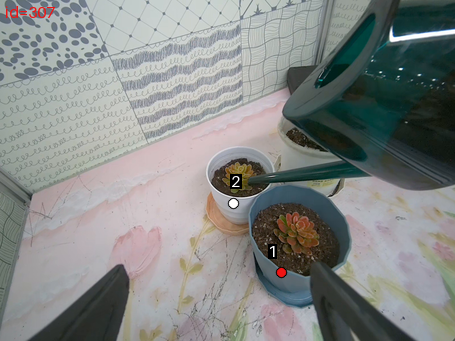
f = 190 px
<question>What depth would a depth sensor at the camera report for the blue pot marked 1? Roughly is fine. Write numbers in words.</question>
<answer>Twenty-four centimetres</answer>
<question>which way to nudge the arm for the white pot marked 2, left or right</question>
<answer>Right</answer>
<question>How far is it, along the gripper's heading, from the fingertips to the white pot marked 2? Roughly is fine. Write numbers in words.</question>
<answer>Twenty-one centimetres</answer>
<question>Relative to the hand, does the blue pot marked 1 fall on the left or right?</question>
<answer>Right</answer>
